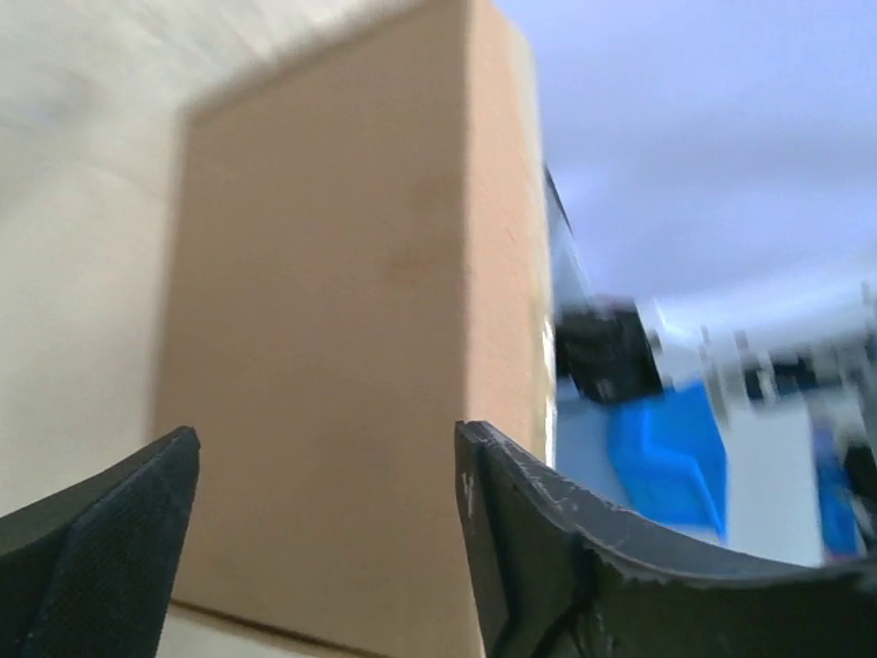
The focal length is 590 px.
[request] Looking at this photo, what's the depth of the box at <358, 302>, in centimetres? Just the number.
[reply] 23.5
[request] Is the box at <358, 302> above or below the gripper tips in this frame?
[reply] above
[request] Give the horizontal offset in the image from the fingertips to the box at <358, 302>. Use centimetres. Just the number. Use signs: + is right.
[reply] 0.5
